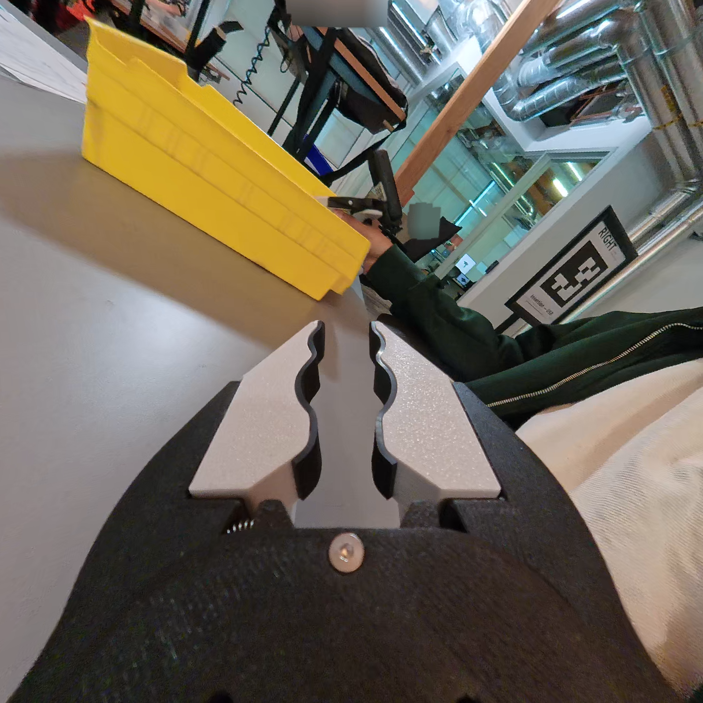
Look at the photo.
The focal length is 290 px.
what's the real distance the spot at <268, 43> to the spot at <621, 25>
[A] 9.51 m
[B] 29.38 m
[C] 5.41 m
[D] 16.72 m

C

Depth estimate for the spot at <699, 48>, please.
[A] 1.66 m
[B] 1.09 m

A

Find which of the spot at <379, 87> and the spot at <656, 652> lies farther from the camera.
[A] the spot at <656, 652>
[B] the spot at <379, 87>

B

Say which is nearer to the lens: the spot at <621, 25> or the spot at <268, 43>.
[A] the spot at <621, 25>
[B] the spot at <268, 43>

A

